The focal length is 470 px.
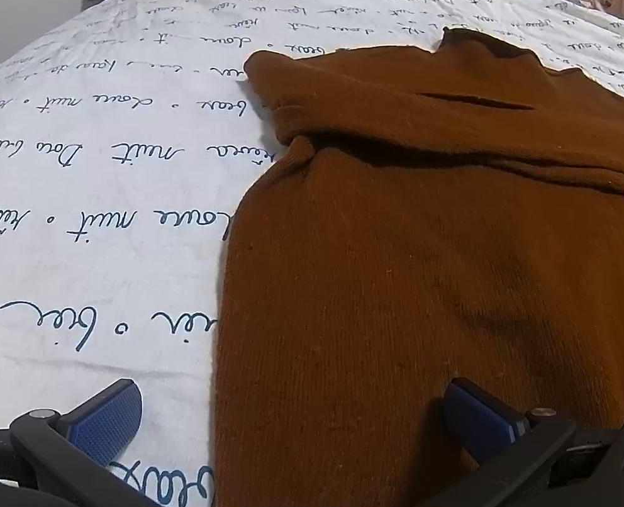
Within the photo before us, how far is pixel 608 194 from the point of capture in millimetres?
260

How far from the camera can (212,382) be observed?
15.9 centimetres

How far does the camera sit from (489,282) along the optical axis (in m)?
0.194

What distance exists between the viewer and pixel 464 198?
0.794ft

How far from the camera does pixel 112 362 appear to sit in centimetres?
16.2

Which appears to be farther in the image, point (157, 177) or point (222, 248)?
point (157, 177)

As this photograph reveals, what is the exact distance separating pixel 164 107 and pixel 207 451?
10.11 inches

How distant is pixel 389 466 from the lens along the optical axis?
134mm

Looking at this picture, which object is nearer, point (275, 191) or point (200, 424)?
point (200, 424)

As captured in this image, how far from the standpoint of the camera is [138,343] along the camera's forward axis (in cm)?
17.0

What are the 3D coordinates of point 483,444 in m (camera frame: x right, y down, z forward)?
(0.045, 0.049, 0.110)

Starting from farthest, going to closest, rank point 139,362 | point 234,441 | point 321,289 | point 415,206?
point 415,206 → point 321,289 → point 139,362 → point 234,441

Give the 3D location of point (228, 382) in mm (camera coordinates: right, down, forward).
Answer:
(-28, 44, 154)

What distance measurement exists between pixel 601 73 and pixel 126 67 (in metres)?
0.526

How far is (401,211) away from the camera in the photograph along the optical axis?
0.227m

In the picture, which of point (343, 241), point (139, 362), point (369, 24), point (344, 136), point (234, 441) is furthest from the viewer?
point (369, 24)

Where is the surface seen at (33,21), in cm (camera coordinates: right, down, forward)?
(-69.3, -59.5, 93.0)

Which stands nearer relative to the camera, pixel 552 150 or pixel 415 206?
pixel 415 206

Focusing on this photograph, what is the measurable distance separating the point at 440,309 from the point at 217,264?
0.318 ft

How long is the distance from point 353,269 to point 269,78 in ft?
0.581

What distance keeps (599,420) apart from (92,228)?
9.35 inches

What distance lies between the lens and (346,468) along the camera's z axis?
0.435 feet

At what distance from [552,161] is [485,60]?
186 millimetres
